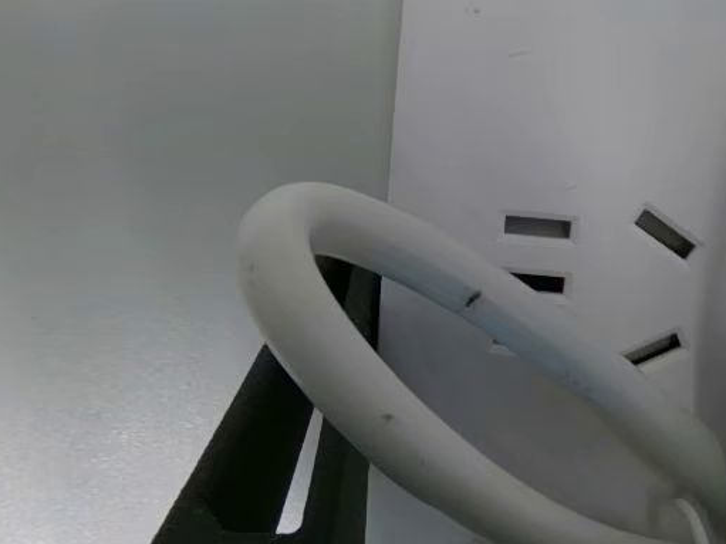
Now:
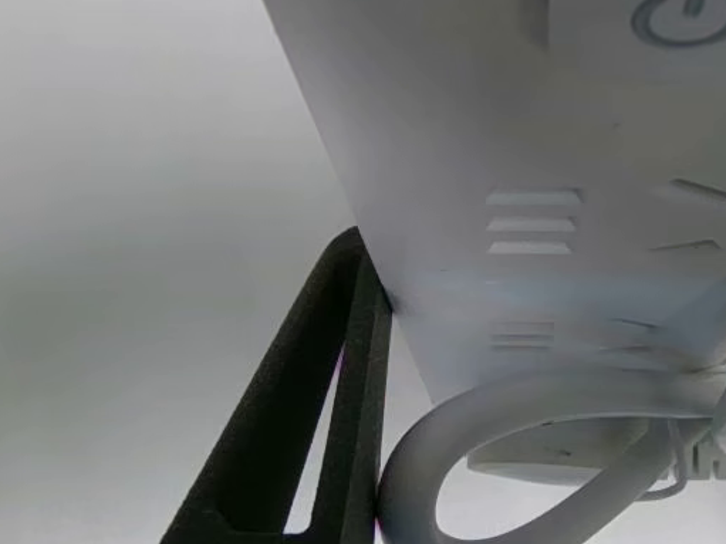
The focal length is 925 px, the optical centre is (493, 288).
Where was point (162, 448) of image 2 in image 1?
[165, 180]
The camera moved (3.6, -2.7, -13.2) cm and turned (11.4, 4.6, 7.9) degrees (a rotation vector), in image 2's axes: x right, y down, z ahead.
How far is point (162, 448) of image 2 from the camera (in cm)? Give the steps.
Match in image 1: (165, 180)
Lens distortion: small
With the camera's turn undone = (165, 180) rotated by (-11.4, -4.6, -7.9) degrees = (79, 417)
Shift in x = 79 - 162 = -83 px
Pixels from centre = 79 - 493 = -414 px
Depth = (focal length * move right - pixels from centre * move ahead) / shift = (925 * 3.6 - (-414) * (-13.2)) / (-83) = (3330 - 5464.8) / (-83) = -2134.8 / (-83) = 25.7 cm
